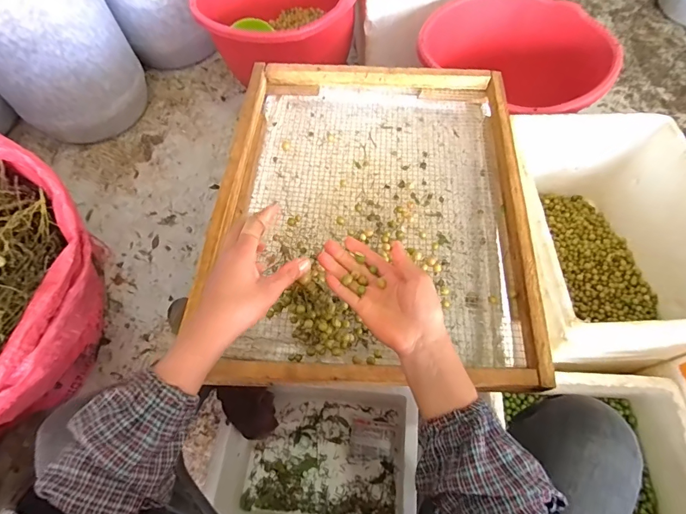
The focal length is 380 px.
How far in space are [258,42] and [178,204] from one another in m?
0.508

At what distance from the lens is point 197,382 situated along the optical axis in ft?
1.197

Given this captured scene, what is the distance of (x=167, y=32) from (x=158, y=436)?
135.8 cm

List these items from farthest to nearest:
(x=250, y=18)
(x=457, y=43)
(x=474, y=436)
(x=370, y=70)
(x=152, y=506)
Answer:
(x=250, y=18)
(x=457, y=43)
(x=370, y=70)
(x=152, y=506)
(x=474, y=436)

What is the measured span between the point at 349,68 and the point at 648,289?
0.821 m

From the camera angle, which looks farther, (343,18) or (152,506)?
(343,18)

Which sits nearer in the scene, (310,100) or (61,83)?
(310,100)

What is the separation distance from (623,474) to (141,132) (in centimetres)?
145.3

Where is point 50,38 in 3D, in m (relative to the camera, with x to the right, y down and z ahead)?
(-0.707, -0.530, 0.954)

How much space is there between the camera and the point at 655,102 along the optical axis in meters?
1.240

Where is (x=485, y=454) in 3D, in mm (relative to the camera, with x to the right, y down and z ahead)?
(121, 168, 322)

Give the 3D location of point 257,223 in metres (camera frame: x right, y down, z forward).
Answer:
(-0.090, -0.036, 0.411)

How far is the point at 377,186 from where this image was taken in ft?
2.331

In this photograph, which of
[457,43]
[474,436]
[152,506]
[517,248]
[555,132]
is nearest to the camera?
[474,436]

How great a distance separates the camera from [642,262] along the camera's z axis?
88.9 centimetres

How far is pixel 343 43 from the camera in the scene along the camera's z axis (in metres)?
1.132

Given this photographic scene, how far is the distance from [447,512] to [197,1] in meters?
1.336

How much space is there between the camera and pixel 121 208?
1144 millimetres

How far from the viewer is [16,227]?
52.6cm

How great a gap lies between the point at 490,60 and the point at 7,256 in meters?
1.139

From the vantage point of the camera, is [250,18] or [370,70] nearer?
[370,70]

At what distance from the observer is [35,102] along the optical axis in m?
1.060

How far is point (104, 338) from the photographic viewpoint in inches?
37.21
